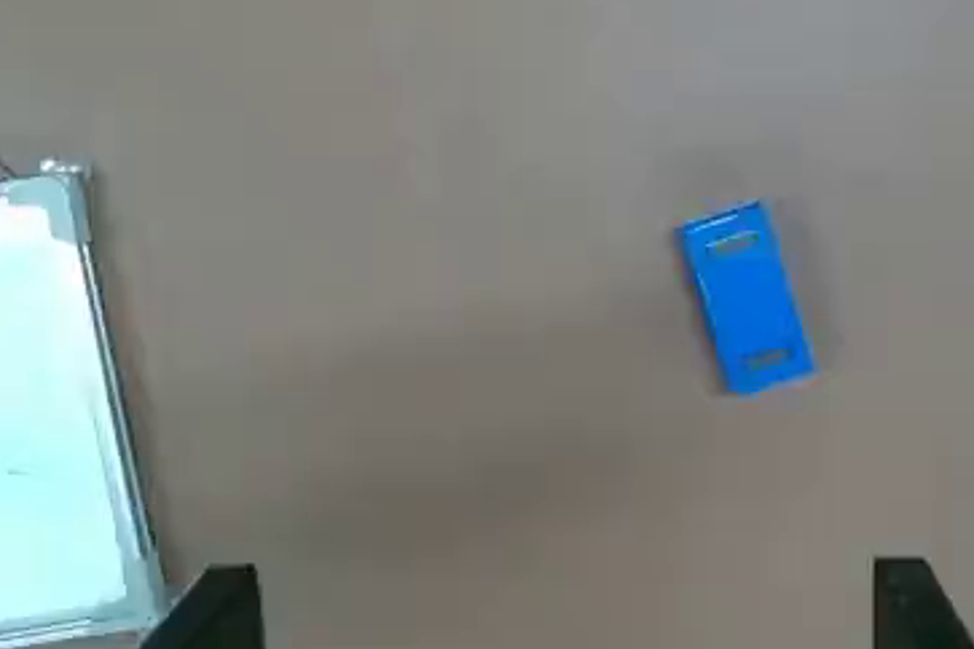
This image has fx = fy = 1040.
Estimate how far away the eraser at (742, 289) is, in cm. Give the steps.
Real size ~ 11.0 cm
Edges: (719, 213), (773, 387)
Size in the image = sqrt((773 - 719)**2 + (387 - 213)**2) = 182 px
Distance = focal length * real size / size in the image = 1040 * 11.0 / 182 = 62.9 cm
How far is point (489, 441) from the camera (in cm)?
66.1
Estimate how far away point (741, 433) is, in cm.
65.8
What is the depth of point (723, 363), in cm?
62.6
